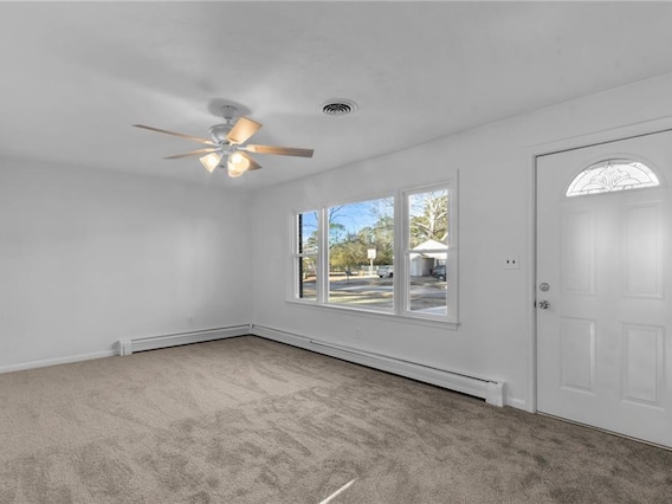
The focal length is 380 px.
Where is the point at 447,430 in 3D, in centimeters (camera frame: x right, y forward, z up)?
(85, 294, -136)

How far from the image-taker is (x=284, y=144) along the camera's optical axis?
4162 mm

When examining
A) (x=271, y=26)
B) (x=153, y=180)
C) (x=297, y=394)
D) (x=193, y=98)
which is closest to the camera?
(x=271, y=26)

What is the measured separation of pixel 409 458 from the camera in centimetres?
253

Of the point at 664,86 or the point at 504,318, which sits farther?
the point at 504,318

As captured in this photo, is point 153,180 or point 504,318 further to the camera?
point 153,180

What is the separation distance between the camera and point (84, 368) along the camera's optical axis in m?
4.77

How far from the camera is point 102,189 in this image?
5405 mm

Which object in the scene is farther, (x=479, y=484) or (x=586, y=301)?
(x=586, y=301)

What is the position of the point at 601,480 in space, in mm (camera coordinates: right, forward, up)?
(1579, 2282, -1360)

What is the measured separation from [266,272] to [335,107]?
3976 millimetres

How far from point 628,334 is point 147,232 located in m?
5.89

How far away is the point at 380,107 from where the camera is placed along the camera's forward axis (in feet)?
10.6

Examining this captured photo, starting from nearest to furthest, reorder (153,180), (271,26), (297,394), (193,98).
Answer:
(271,26) < (193,98) < (297,394) < (153,180)

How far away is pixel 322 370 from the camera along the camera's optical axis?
4.56 metres

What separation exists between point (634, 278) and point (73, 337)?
20.4ft

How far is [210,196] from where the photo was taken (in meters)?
6.50

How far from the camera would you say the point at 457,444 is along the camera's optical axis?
8.92 ft

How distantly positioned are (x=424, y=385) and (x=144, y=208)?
4646mm

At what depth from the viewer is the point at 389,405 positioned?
3448 mm

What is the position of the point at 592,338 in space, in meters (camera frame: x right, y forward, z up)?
(2.01, 3.02, -0.68)

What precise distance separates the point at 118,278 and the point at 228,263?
68.5 inches

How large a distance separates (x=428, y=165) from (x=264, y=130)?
5.82 feet
